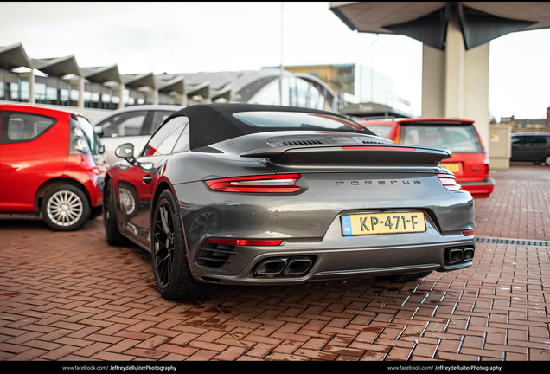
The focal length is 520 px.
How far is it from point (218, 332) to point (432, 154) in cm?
171

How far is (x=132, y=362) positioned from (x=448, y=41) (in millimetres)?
21405

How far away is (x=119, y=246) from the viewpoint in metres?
5.93

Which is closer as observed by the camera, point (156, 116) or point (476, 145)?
point (476, 145)

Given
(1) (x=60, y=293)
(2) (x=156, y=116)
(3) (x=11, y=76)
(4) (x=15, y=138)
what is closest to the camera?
(1) (x=60, y=293)

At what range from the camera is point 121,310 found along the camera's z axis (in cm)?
349

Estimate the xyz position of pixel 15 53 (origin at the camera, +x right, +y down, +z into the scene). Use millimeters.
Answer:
(-15041, -7759, 30344)

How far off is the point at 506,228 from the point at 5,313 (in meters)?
6.60

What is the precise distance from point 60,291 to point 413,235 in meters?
2.66

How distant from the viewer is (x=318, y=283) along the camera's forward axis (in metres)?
4.22

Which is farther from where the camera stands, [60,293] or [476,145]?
[476,145]

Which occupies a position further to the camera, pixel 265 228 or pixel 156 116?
pixel 156 116

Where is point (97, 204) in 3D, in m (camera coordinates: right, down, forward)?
(-2.43, 0.24, 7.14)

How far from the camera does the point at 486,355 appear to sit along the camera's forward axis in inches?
106

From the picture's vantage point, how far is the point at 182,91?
51.9 metres

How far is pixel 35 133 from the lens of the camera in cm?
689

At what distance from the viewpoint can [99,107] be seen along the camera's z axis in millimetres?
40750

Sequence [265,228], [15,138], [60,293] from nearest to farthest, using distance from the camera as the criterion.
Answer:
[265,228] < [60,293] < [15,138]

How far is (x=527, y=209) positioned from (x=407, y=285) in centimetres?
664

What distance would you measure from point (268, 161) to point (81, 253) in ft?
10.9

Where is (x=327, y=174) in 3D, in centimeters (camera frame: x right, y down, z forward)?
(30, -7, 302)

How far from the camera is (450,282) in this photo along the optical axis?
433 cm

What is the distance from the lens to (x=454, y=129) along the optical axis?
8016 mm
